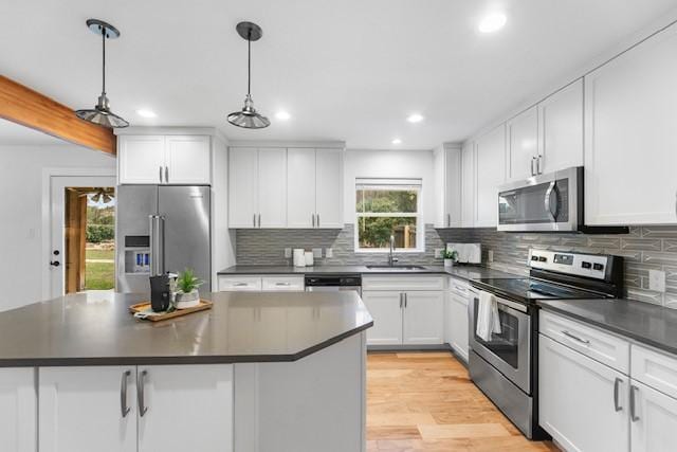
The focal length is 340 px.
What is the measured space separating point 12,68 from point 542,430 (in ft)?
13.7

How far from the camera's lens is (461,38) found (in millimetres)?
1825

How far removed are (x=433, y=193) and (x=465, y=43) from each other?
261 centimetres

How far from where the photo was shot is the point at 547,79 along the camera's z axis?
2.31m

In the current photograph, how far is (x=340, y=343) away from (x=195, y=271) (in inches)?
89.5

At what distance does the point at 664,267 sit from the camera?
1.96 meters

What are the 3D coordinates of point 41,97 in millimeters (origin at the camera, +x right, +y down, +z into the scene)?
(-2359, -1018, 2664)

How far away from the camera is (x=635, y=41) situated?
1.78 m

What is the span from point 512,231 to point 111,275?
4.59 metres

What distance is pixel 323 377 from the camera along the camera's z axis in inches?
63.9

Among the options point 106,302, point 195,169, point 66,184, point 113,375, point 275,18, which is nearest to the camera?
point 113,375

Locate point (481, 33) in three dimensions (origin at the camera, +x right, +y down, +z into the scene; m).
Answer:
(0.76, -1.02, 1.77)

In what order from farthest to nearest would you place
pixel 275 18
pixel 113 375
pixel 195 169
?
pixel 195 169 > pixel 275 18 > pixel 113 375

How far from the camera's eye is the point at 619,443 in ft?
5.20

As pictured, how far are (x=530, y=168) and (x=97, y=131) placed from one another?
13.0 ft

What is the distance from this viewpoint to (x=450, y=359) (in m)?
3.53

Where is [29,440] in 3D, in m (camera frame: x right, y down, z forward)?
(-1.10, 0.76, 1.19)

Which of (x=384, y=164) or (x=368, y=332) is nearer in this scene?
(x=368, y=332)

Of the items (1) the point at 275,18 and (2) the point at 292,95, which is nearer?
(1) the point at 275,18

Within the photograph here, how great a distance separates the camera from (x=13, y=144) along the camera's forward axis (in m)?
4.15

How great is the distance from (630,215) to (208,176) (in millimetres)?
3364

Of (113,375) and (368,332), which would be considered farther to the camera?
(368,332)

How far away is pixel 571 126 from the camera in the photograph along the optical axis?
2.22m
